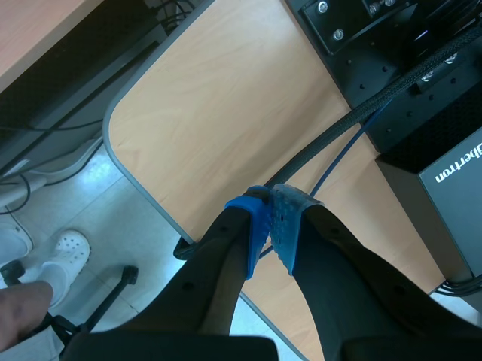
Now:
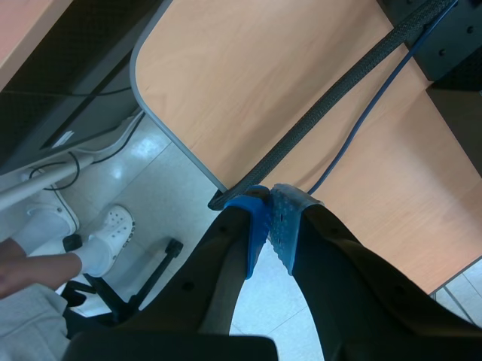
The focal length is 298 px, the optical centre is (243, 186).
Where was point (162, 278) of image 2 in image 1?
[114, 307]
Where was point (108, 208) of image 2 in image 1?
[59, 233]
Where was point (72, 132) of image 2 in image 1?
[27, 160]
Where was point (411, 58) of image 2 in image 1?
[363, 133]
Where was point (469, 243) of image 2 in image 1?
hidden
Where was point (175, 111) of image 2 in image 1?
[146, 167]
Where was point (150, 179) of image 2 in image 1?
[108, 204]
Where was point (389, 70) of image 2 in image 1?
[345, 141]
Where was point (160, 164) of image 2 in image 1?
[119, 189]
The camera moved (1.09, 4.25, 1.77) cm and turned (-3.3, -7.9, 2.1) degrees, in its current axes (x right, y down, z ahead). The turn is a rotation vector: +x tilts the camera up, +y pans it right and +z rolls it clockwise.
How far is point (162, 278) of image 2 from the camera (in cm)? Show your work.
Same point in image 1: (114, 307)
Lens distortion: small
With the camera's turn undone = (114, 307) rotated by (3.3, 7.9, -2.1) degrees = (166, 286)
Shift in y = 286 - 278 = 8 px, too small to triangulate
Depth ~ 122.5 cm
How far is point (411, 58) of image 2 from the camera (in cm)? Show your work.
Same point in image 1: (363, 133)
Lens distortion: small
With the camera's turn undone = (363, 133) rotated by (3.3, 7.9, -2.1) degrees = (413, 105)
Shift in y = 105 - 58 = 47 px
Pixels from centre = 105 - 186 = -81 px
Depth = (focal length * move down - pixels from centre * move ahead) / shift = (298 * 4.25 - (-81) * 1.77) / 47 = (1266.5 - (-143.37)) / 47 = 1409.87 / 47 = 30.0 cm
